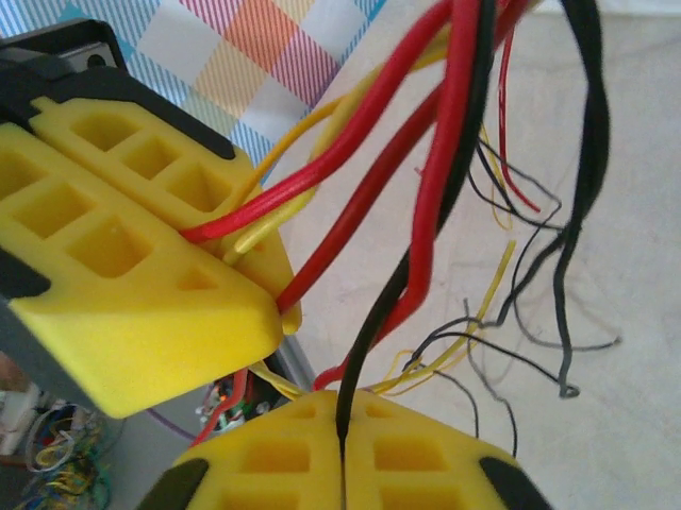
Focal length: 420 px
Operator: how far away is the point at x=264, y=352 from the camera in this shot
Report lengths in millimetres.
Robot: 76 millimetres
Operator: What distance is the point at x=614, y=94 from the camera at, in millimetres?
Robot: 303 millimetres
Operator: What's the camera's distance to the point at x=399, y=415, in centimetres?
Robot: 8 centimetres
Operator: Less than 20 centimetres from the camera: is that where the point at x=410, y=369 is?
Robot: no
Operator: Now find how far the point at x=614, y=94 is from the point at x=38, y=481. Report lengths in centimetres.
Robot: 90 centimetres
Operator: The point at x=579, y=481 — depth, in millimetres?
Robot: 227 millimetres
